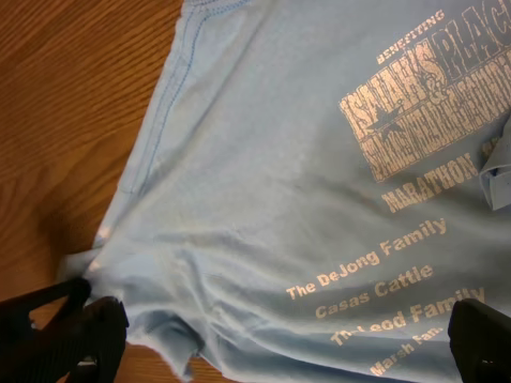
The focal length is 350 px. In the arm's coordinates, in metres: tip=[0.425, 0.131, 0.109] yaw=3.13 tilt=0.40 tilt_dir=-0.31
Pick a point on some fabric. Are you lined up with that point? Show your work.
Fabric: pixel (379, 174)
Going straight down, the gripper lands at: (365, 191)
Offset right in the image ≈ 0.007 m
Offset up in the image ≈ 0.010 m
Image right, in the arm's axes = (cos(yaw), sin(yaw)) = (cos(3.13), sin(3.13)) = (-1.000, 0.012)
Image up, in the arm's axes = (-sin(yaw), cos(yaw)) = (-0.012, -1.000)
Move = offset right · image right + offset up · image up = 0.007 · (-1.000, 0.012) + 0.010 · (-0.012, -1.000) = (-0.007, -0.010) m
Goal = tip + move = (0.425, 0.131) + (-0.007, -0.010) = (0.418, 0.121) m
Length of the move = √((-0.007)² + (-0.010)²) = 0.012 m
Lined up (within 0.02 m)? 0.012 < 0.02, so yes
